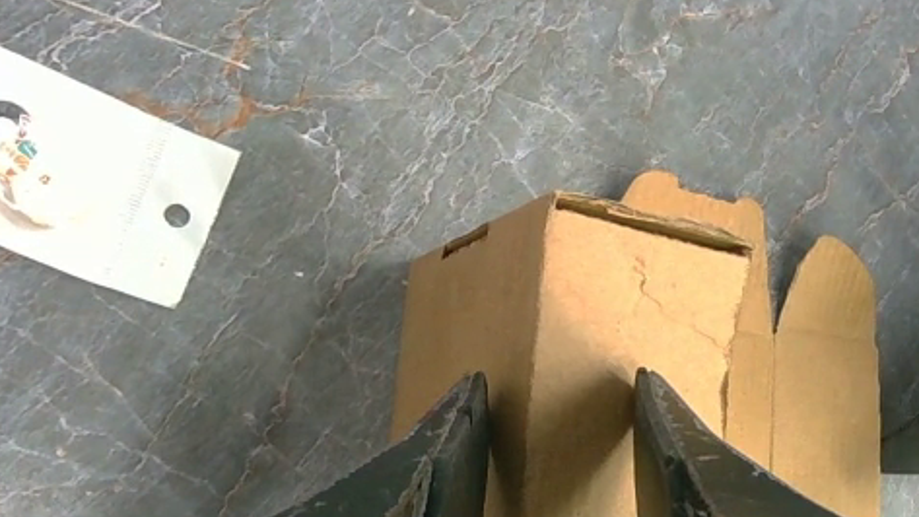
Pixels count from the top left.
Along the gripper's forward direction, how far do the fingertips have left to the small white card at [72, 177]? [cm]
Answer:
5.6 cm
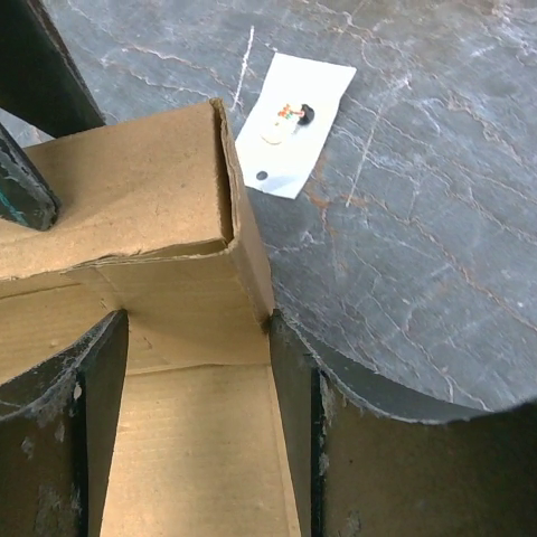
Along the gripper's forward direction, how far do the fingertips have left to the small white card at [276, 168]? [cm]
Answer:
9.9 cm
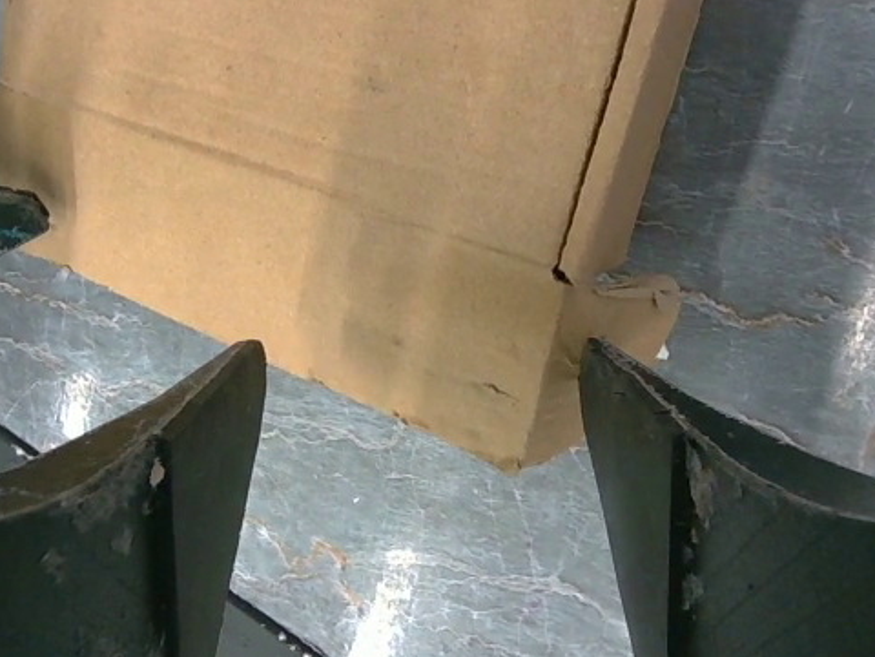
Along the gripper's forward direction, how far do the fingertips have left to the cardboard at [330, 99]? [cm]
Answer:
4.7 cm
